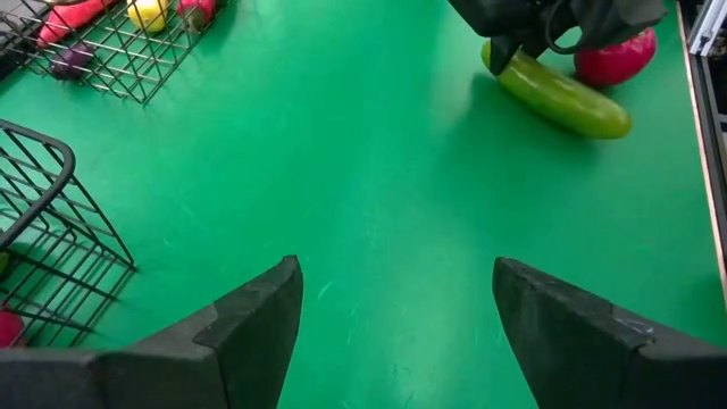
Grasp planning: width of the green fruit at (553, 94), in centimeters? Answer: 4.2 cm
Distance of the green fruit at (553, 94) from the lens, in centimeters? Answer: 35.0 cm
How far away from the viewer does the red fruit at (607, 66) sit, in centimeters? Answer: 35.8 cm
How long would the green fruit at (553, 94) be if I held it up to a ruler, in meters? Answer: 0.127 m
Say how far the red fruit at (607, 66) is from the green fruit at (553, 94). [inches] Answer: 2.6 in
